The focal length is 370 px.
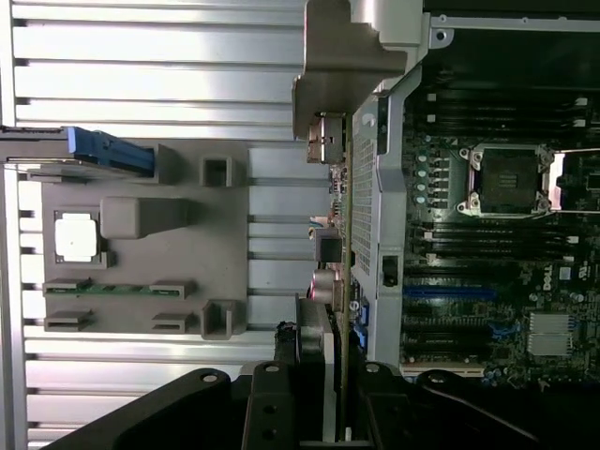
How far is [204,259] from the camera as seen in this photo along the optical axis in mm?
392

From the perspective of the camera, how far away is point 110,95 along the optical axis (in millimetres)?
386

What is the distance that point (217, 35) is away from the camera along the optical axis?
15.00 inches

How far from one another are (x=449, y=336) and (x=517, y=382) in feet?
0.298

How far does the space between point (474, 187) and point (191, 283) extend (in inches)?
12.17

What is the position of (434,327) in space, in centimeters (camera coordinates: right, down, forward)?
(14.2, 10.3, 38.6)

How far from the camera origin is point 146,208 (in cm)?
26.5

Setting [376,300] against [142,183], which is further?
[142,183]

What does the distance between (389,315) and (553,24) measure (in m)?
0.204

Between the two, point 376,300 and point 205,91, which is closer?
point 376,300

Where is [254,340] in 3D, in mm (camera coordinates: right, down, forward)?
(-49, 122, 403)

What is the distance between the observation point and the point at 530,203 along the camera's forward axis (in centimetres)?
37.4

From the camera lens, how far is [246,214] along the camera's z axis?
38.9cm

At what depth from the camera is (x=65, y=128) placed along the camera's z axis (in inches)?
9.30

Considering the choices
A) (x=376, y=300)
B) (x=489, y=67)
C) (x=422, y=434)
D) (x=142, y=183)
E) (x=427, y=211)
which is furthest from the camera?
(x=427, y=211)

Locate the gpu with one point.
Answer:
(344, 272)

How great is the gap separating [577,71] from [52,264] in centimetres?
53.2

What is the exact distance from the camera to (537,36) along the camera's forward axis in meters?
0.231
